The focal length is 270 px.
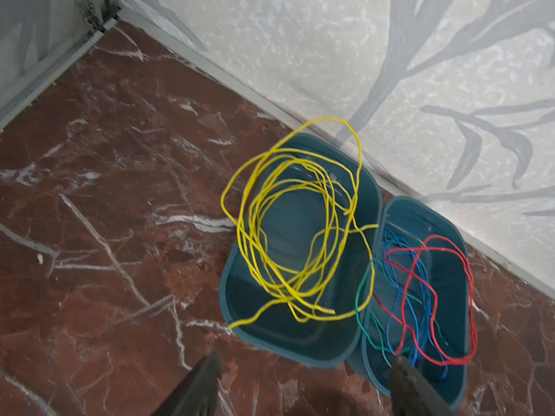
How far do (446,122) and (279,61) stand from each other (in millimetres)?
253

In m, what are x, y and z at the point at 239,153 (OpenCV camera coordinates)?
(-0.050, -0.071, 0.388)

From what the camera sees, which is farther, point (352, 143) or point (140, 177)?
point (352, 143)

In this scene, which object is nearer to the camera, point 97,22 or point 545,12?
point 545,12

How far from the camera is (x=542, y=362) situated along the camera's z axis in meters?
0.462

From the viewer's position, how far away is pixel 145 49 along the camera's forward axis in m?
0.393

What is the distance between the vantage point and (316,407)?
31.6cm

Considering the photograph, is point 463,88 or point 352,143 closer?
point 463,88

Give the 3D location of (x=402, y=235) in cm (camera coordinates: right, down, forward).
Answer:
(21.0, 4.3, 43.2)

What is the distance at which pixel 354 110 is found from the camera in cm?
41.2

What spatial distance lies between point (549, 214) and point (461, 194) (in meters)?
0.143

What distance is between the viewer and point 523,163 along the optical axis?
1.210 ft

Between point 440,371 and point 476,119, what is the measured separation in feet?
1.064

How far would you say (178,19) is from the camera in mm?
409

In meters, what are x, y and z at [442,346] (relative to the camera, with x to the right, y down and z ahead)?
(0.233, 0.183, 0.354)

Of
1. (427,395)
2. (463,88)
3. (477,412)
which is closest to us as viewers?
(427,395)

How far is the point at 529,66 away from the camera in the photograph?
0.278 metres

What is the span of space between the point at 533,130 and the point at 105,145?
1.754ft

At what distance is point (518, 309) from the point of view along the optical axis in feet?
1.584

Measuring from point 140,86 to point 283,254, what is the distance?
10.82 inches

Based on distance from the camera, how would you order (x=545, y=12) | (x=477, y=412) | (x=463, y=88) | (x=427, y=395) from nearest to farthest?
(x=427, y=395) → (x=545, y=12) → (x=463, y=88) → (x=477, y=412)

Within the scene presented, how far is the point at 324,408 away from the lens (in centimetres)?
31.8

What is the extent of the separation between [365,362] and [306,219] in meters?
0.182
